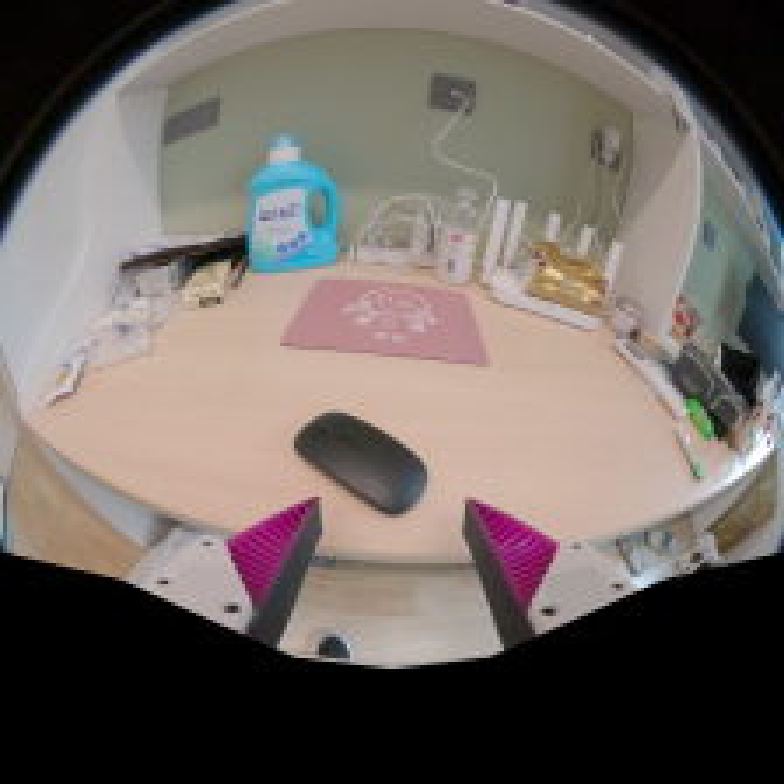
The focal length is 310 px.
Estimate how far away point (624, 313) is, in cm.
46.9
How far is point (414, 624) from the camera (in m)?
0.734
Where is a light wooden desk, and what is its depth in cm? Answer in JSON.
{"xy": [211, 421], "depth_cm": 25.9}
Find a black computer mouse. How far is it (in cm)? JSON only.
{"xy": [358, 460], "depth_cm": 22.5}
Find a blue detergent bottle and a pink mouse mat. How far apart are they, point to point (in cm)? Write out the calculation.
Blue detergent bottle: pixel (295, 208), depth ≈ 45.2 cm
Pink mouse mat: pixel (386, 323), depth ≈ 41.0 cm
Gap in the image plane ≈ 28.3 cm
Depth gap = 45.2 - 41.0 = 4.2 cm
Distance = sqrt(gap in the image plane^2 + depth gap^2) = sqrt(28.3^2 + 4.2^2) = 28.6 cm
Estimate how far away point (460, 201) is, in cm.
43.5
